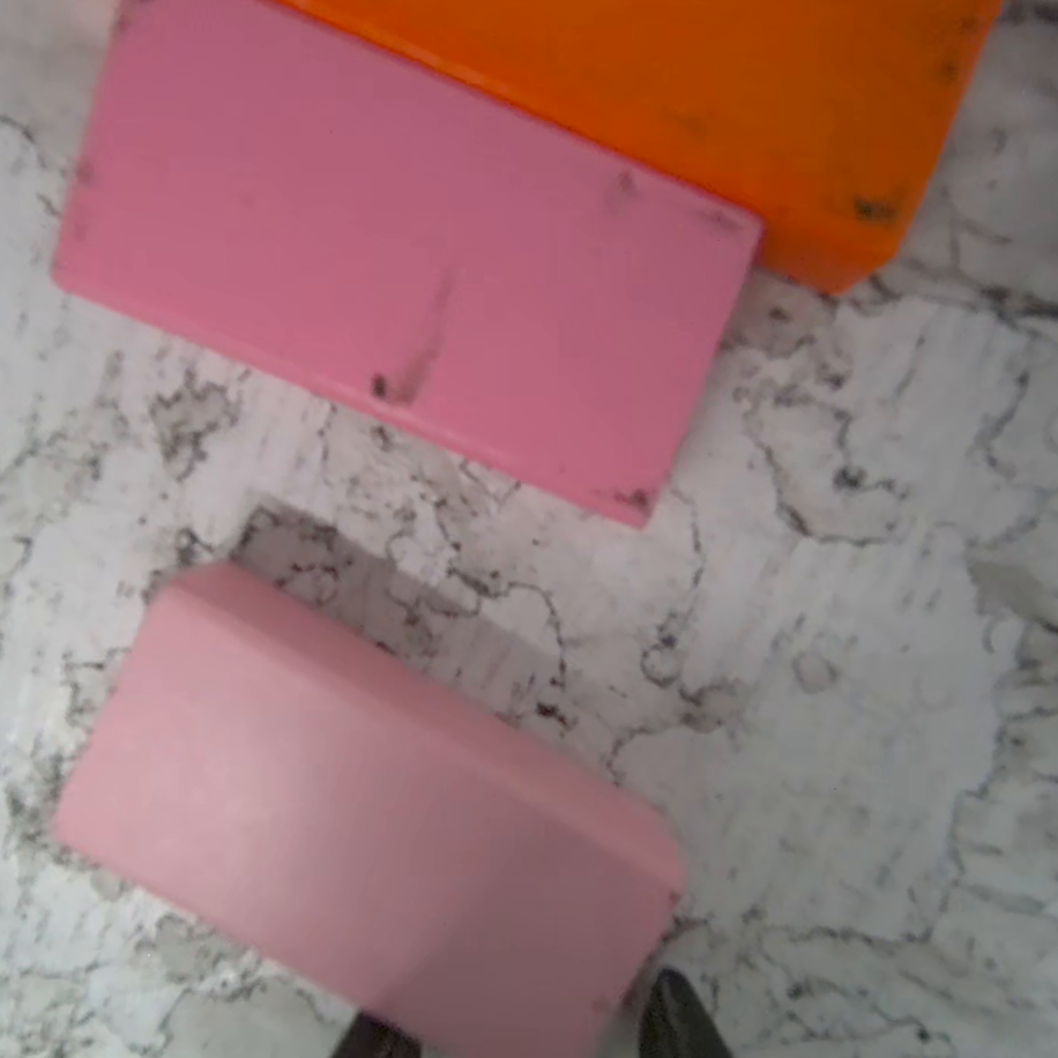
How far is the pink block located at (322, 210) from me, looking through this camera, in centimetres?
7.1
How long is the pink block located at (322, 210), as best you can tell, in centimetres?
5.9
